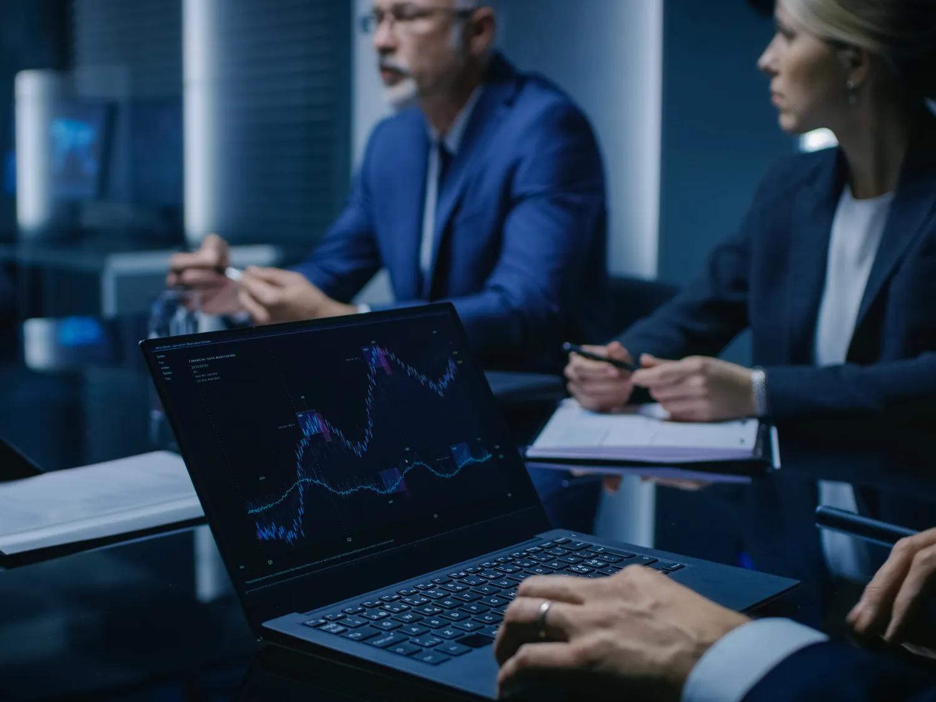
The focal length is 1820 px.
larger camera distance the notepad at pixel (53, 506) or the laptop keyboard: The notepad
